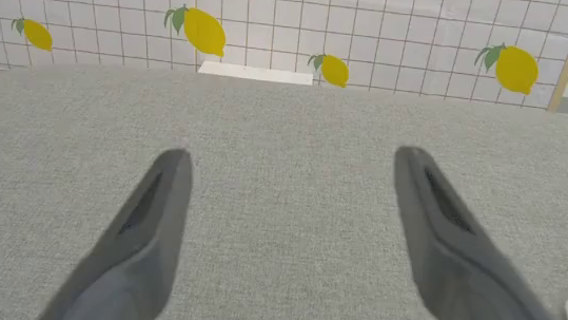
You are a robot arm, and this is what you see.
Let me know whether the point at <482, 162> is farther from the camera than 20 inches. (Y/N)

N.

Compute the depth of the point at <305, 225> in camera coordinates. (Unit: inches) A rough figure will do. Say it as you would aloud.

Twelve inches.

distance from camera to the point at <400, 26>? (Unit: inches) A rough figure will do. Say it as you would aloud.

Thirty-seven inches.

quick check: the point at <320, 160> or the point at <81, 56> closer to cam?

The point at <320, 160>.

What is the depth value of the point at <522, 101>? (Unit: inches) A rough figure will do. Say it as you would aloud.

Thirty-nine inches.

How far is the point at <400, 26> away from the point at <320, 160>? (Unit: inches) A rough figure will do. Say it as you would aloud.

Twenty-six inches.

